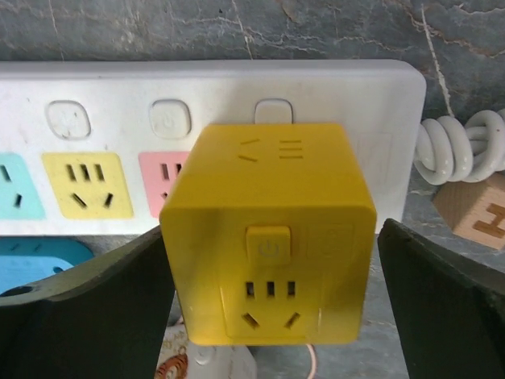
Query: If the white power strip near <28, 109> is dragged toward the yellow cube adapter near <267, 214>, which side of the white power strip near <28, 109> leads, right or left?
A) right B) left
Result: A) right
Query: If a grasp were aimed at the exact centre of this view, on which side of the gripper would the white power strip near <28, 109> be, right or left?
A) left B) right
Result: A) left
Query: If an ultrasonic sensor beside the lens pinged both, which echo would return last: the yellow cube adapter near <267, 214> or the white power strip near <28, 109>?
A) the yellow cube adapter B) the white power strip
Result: B) the white power strip
